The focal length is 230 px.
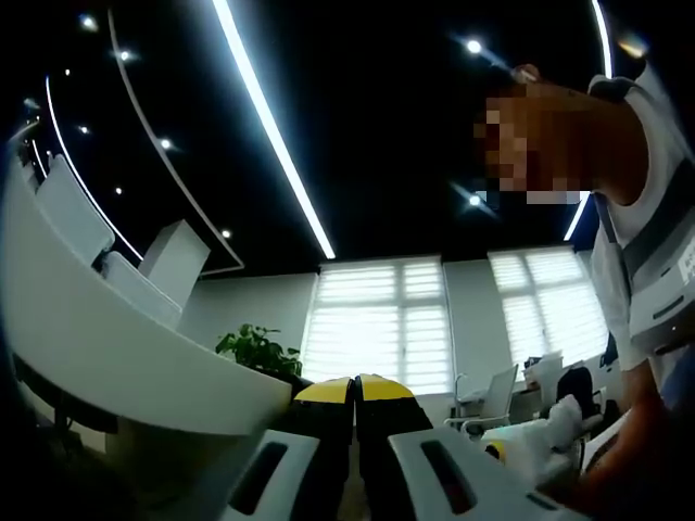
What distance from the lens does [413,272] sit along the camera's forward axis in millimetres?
2928

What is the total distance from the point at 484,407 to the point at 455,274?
1.765 meters

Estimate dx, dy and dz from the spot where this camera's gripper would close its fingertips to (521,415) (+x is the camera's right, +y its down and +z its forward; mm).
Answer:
(1386, 1205, 1105)

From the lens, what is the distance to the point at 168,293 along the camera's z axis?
7.504 feet

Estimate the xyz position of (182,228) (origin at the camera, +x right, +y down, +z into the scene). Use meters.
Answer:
(-2.436, -0.507, 2.576)

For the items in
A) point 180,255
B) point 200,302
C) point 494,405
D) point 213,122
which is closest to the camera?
point 494,405

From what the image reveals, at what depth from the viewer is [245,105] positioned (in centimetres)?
172.1

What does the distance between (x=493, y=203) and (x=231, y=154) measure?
3.095m

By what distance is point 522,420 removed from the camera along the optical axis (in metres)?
1.208

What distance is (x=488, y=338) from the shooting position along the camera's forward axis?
2091 millimetres

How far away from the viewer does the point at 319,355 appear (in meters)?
2.505

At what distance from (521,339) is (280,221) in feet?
10.610

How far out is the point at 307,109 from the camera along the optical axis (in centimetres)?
180.2

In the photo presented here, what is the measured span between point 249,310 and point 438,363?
261.5 centimetres

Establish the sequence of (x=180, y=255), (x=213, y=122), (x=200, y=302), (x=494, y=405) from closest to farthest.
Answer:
(x=494, y=405) → (x=213, y=122) → (x=180, y=255) → (x=200, y=302)

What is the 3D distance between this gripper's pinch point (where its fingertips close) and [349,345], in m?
2.537

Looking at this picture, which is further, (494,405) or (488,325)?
(488,325)

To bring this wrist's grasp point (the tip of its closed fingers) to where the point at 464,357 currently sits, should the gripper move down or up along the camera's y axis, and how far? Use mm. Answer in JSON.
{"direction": "down", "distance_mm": 905}

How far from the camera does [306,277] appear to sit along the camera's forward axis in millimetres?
3262

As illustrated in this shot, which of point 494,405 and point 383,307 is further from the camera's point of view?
point 383,307

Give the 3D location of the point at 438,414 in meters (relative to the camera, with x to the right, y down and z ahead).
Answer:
(0.791, 1.433, 1.776)

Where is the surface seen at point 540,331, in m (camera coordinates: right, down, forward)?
(2.079, 0.756, 1.903)

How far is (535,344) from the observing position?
1841mm

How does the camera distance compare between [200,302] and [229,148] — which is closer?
[229,148]

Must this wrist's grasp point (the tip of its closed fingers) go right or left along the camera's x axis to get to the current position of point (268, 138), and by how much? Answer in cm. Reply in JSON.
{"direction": "left", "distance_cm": 73.8}

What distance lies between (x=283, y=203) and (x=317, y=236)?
62.4 cm

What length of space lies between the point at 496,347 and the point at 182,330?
466.9 centimetres
